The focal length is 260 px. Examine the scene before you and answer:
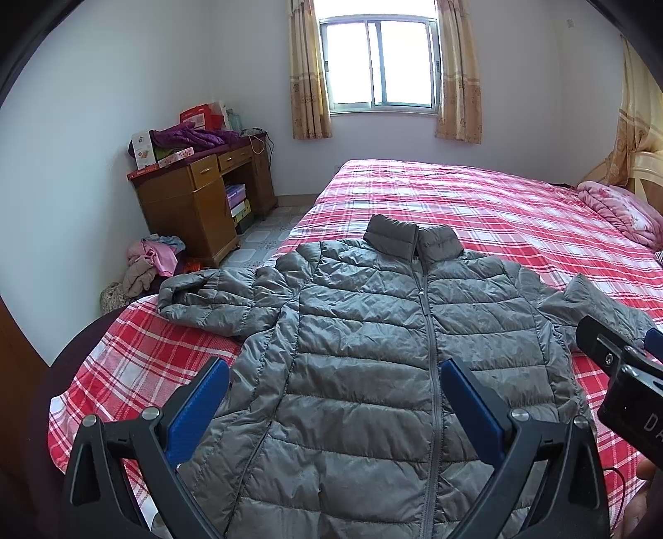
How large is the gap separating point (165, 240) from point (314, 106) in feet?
5.21

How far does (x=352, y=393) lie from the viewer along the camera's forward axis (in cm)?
25.9

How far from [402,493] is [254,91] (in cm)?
270.8

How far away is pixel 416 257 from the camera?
486 millimetres

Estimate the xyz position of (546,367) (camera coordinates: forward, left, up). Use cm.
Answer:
(24.7, -29.5, -11.3)

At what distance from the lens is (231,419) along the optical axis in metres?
0.23

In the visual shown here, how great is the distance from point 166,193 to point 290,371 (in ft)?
5.23

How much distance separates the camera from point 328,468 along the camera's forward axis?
0.20m

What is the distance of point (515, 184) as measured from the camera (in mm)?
1040

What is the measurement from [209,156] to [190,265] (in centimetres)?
72.7

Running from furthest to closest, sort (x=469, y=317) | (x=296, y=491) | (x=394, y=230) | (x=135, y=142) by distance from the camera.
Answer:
(x=135, y=142) > (x=394, y=230) > (x=469, y=317) > (x=296, y=491)

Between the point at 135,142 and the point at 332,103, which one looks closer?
the point at 135,142

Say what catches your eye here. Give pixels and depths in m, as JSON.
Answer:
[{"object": "wooden table", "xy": [199, 199], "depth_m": 1.344}]

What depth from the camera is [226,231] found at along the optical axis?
1690 mm

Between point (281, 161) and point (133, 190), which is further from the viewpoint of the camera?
point (281, 161)

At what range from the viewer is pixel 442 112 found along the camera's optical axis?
1.65 m

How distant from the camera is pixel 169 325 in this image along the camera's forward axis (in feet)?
1.23

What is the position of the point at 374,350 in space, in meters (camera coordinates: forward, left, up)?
(0.303, -0.050, -0.079)
